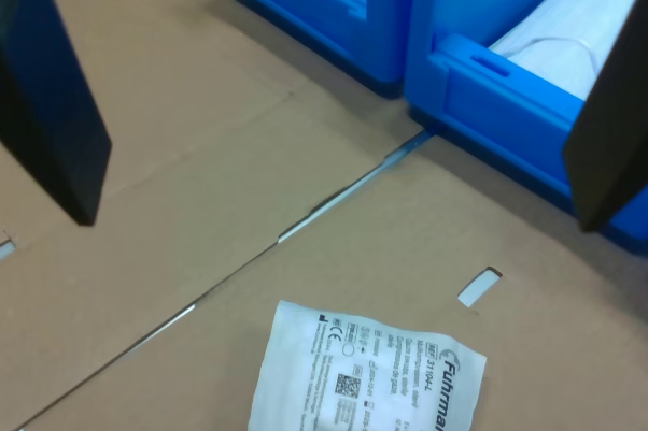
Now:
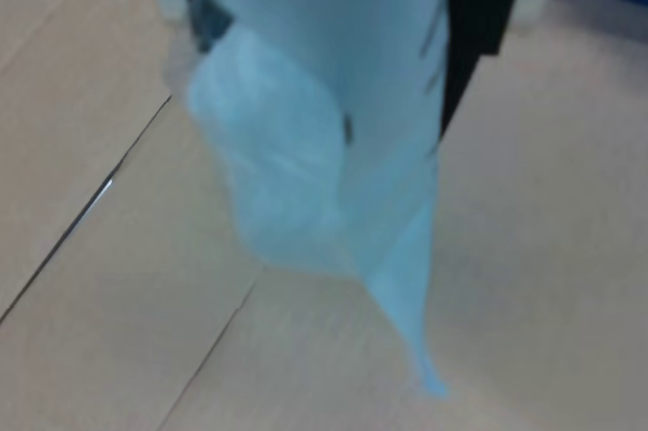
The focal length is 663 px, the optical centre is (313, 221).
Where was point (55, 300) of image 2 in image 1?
[117, 401]
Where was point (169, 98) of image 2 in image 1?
[269, 255]
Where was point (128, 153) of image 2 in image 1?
[221, 290]
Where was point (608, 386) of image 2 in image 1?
out of view
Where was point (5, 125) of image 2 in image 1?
[126, 233]
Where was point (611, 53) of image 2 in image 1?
out of view
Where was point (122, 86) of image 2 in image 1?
[233, 232]
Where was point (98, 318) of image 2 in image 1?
out of view
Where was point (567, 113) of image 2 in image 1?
[610, 384]
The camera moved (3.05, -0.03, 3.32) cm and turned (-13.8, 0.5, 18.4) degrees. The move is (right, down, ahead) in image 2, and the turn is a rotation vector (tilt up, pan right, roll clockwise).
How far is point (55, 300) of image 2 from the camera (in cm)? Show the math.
Match in image 1: (117, 401)
Lens distortion: small
Without the rotation = (117, 401) rotated by (13.8, -0.5, -18.4) degrees = (159, 291)
Disparity in x = 159 - 55 = 104 px
Pixels from centre = 159 - 313 = -154 px
Depth = (focal length × move right - pixels from centre × move ahead) / disparity = (663 × 3.05 - (-154) × 3.32) / 104 = (2022.15 - (-511.28)) / 104 = 2533.43 / 104 = 24.4 cm
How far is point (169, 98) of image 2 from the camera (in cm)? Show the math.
Match in image 1: (269, 255)
Lens distortion: small
Without the rotation = (269, 255) rotated by (13.8, -0.5, -18.4) degrees = (250, 110)
Disparity in x = 250 - 169 = 81 px
Pixels from centre = 250 - 313 = -63 px
Depth = (focal length × move right - pixels from centre × move ahead) / disparity = (663 × 3.05 - (-63) × 3.32) / 81 = (2022.15 - (-209.16)) / 81 = 2231.31 / 81 = 27.5 cm
